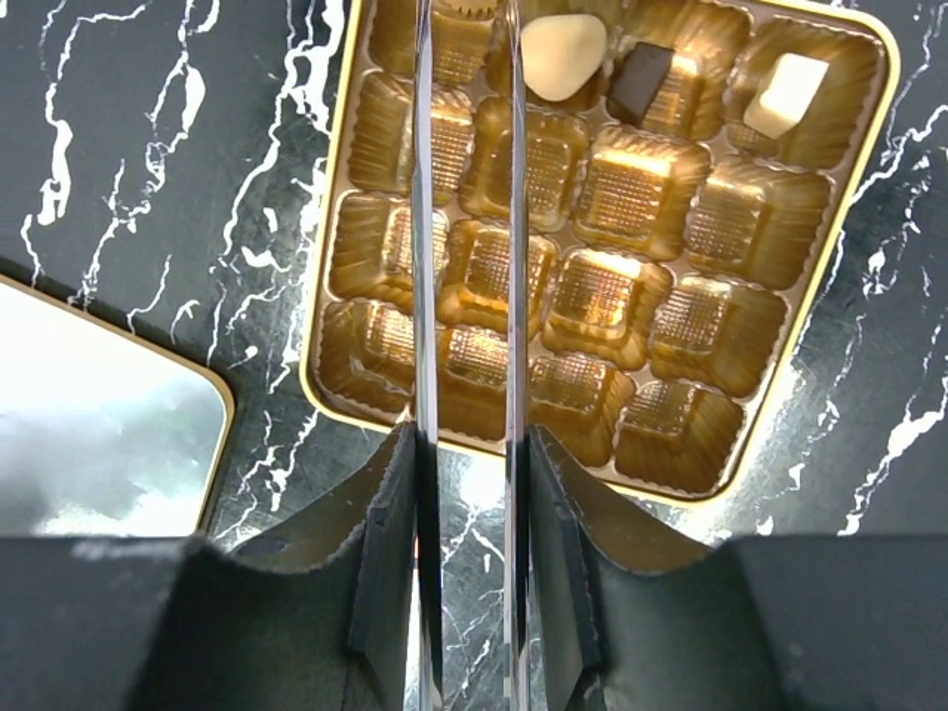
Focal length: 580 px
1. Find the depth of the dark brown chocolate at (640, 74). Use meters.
approx. 0.213 m
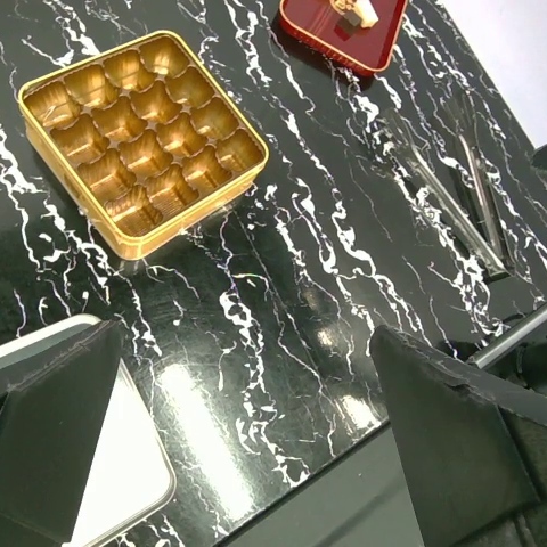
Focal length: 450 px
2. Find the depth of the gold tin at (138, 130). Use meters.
approx. 0.446 m
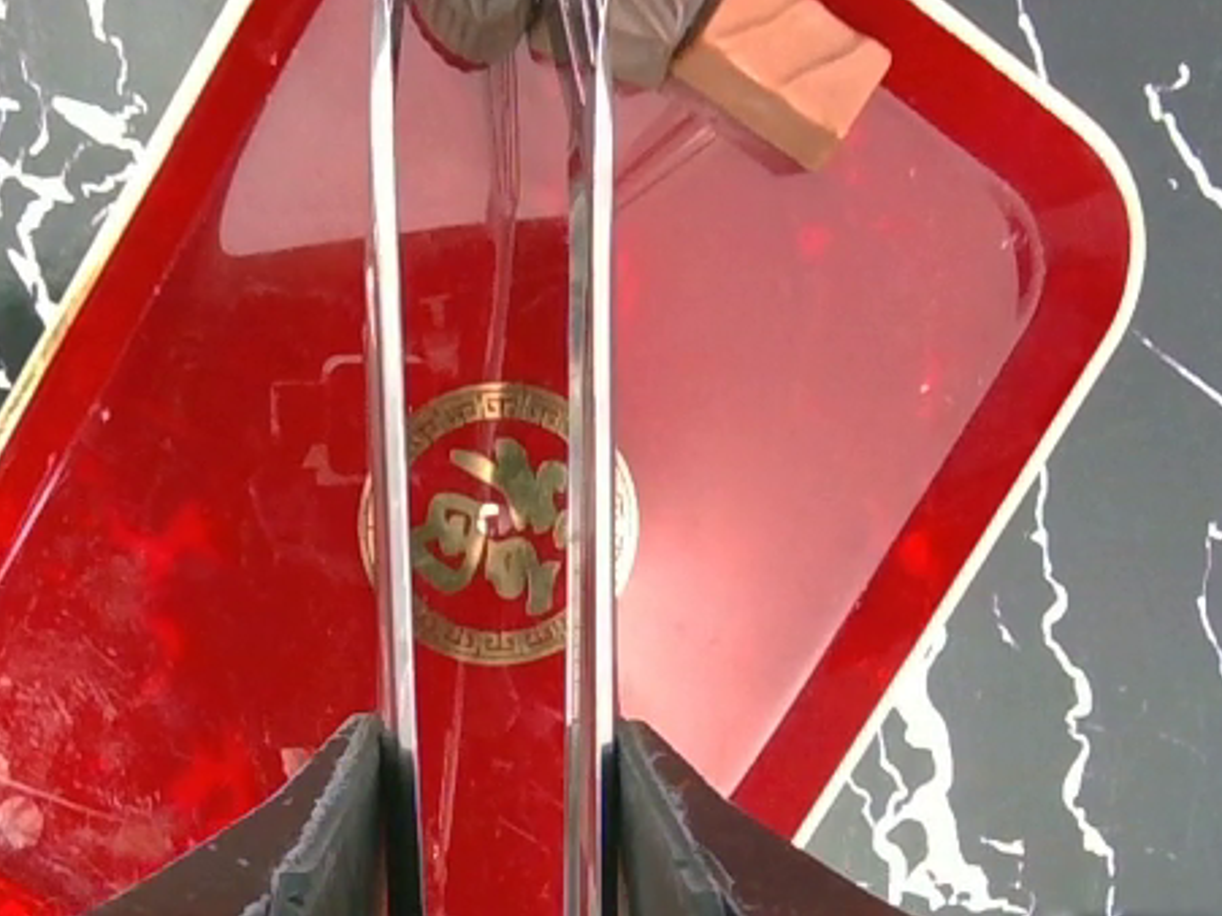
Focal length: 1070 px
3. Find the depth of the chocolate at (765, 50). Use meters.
approx. 0.187 m
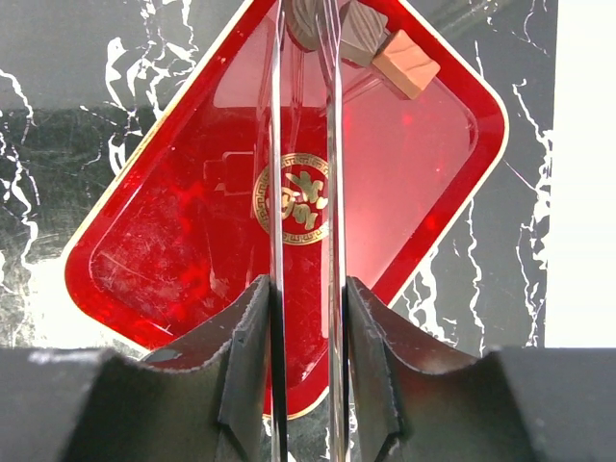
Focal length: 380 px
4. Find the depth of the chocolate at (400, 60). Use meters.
approx. 0.211 m
